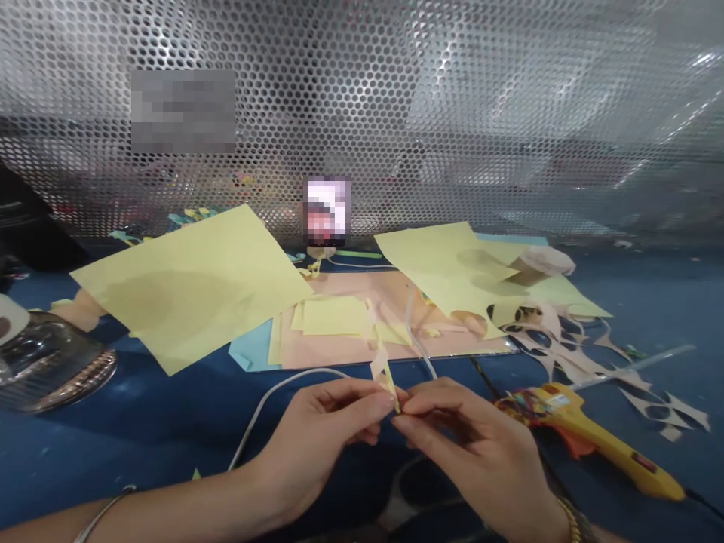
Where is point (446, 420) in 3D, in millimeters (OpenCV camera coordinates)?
(67, 163, 210)

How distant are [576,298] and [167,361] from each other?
605 mm

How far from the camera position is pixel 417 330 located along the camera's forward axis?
349mm

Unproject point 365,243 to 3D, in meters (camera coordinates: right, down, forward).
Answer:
(0.004, -0.083, 0.533)

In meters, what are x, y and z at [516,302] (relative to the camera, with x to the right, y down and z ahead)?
(0.228, 0.061, 0.399)

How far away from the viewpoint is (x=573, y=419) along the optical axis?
26.5 centimetres

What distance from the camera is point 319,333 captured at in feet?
1.045

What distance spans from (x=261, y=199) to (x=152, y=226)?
0.288 m

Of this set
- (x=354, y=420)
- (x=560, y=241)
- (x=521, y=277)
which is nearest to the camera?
(x=354, y=420)

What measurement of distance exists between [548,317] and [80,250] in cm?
81.6

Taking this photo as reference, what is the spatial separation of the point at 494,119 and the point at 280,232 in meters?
0.470

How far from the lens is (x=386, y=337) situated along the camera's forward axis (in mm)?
331

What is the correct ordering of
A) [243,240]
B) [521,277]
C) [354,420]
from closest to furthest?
[354,420], [243,240], [521,277]

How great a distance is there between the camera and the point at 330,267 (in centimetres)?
45.1

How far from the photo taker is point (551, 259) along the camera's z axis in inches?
17.04

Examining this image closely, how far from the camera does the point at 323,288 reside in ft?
1.309

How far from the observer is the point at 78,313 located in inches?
10.10

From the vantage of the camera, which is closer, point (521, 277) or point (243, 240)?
point (243, 240)

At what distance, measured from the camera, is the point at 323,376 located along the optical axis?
254 mm

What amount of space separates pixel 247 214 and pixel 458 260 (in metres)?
0.392

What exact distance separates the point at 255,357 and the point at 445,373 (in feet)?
0.754

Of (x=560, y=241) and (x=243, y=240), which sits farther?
(x=560, y=241)
